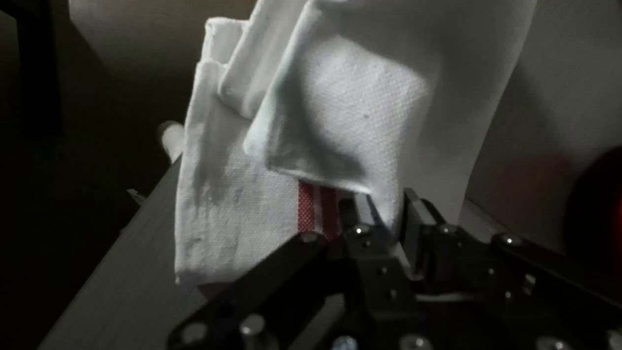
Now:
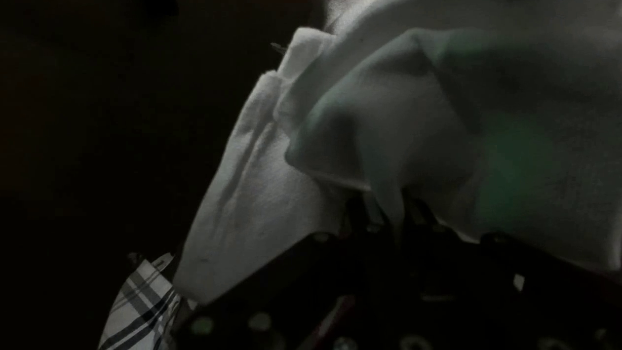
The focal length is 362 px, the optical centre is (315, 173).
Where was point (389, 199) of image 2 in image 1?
moved
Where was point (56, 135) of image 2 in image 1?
out of view
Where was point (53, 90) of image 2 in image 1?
out of view
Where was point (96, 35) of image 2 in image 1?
out of view
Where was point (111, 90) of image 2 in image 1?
out of view
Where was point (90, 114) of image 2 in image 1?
out of view
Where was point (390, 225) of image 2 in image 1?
on the gripper
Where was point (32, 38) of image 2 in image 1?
out of view
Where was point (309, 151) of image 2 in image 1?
moved
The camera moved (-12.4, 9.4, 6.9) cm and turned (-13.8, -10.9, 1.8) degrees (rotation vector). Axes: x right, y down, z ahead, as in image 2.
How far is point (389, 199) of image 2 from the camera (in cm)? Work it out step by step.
Match in image 1: it moved, so can't triangulate
Depth ≈ 13.9 cm
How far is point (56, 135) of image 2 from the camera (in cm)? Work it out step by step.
Match in image 1: out of view, so can't triangulate
Depth ≈ 89.2 cm
